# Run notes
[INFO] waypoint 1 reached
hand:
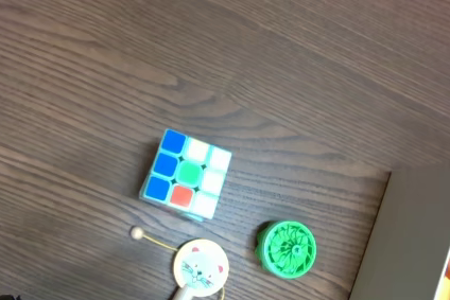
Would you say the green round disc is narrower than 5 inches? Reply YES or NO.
YES
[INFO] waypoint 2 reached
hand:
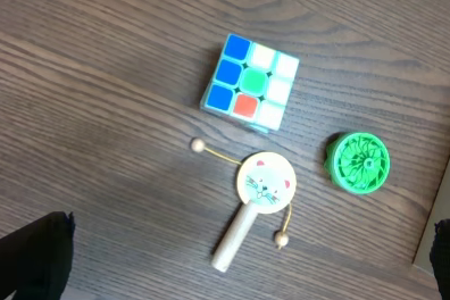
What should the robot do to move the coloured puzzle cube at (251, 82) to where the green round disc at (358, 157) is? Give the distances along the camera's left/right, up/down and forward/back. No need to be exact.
Right by 4 inches / down by 2 inches / forward by 2 inches
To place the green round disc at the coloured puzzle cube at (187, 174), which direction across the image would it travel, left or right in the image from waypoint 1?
Left
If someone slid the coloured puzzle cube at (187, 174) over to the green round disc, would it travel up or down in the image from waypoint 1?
Down
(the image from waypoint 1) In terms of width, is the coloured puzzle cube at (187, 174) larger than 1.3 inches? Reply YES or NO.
YES
